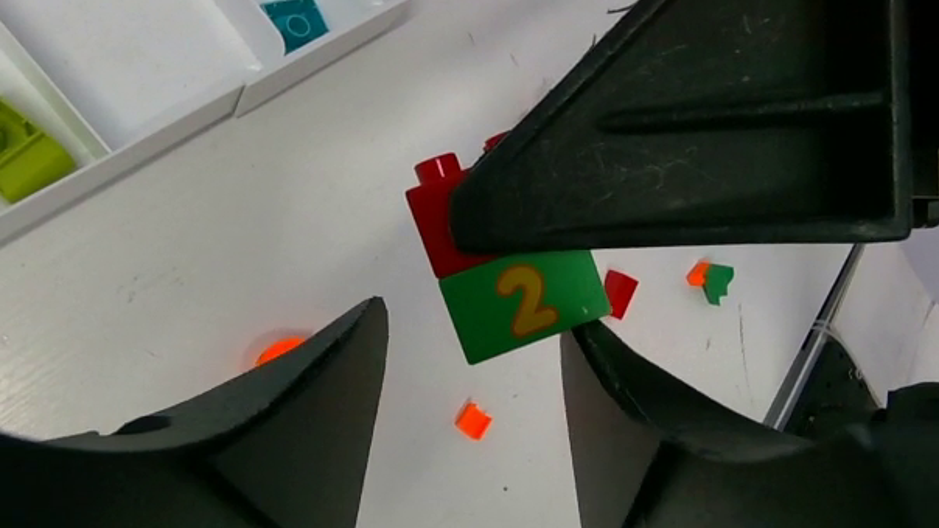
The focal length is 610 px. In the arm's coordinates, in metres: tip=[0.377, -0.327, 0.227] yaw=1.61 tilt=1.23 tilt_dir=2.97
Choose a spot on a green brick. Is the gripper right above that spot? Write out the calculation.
Green brick: pixel (488, 298)
Spot straight below the gripper: (471, 312)
Error right in the image ≈ -0.009 m, ignoring height (the point only appears right of the landing spot because of the viewpoint)
Error up in the image ≈ -0.002 m
Image right, in the arm's axes = (cos(yaw), sin(yaw)) = (cos(1.61), sin(1.61)) = (-0.039, 0.999)
Image up, in the arm's axes = (-sin(yaw), cos(yaw)) = (-0.999, -0.039)
Move = error right · image right + error up · image up = -0.009 · (-0.039, 0.999) + (-0.002) · (-0.999, -0.039) = (0.002, -0.009) m
Target = tip + move = (0.377, -0.327) + (0.002, -0.009) = (0.379, -0.336) m
Distance to move = √(0.002² + (-0.009)²) = 0.009 m
Lined up (within 0.02 m)? 0.009 < 0.02, so yes
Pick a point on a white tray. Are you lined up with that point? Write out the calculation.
White tray: pixel (140, 41)
Spot straight below the gripper: (471, 312)
Error right in the image ≈ -0.093 m
Error up in the image ≈ 0.162 m
Image right, in the arm's axes = (cos(yaw), sin(yaw)) = (cos(1.61), sin(1.61)) = (-0.039, 0.999)
Image up, in the arm's axes = (-sin(yaw), cos(yaw)) = (-0.999, -0.039)
Move = error right · image right + error up · image up = -0.093 · (-0.039, 0.999) + 0.162 · (-0.999, -0.039) = (-0.158, -0.099) m
Target = tip + move = (0.377, -0.327) + (-0.158, -0.099) = (0.219, -0.426) m
Distance to move = √((-0.158)² + (-0.099)²) = 0.186 m
Lined up (within 0.02 m)? 0.186 ≥ 0.02, so no
